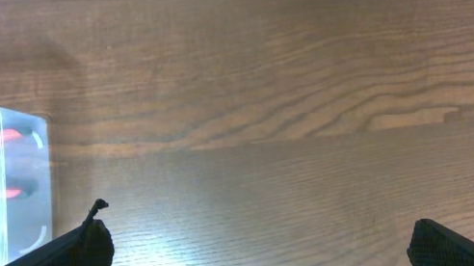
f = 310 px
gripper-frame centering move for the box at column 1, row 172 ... left: 23 centimeters, then down: 8 centimeters
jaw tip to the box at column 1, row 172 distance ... 29 centimeters
